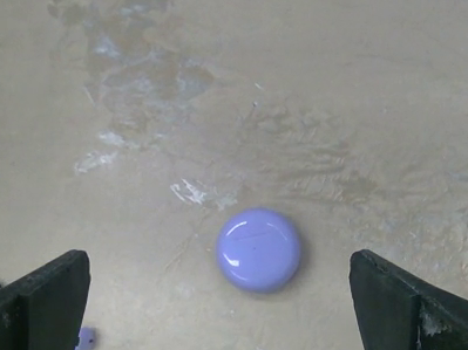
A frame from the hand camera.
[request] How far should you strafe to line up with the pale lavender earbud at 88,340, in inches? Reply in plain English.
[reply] Roughly 3.3 inches left.
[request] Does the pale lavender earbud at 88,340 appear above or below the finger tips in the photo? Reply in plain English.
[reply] In the photo, the pale lavender earbud at 88,340 is below the finger tips.
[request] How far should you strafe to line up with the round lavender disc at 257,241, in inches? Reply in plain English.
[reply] Roughly 0.8 inches right.
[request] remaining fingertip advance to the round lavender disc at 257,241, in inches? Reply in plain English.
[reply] 2.8 inches or so.
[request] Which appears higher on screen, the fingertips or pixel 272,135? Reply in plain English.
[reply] Pixel 272,135 is higher in the picture.
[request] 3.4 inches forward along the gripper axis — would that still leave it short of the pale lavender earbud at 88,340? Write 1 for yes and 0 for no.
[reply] 0
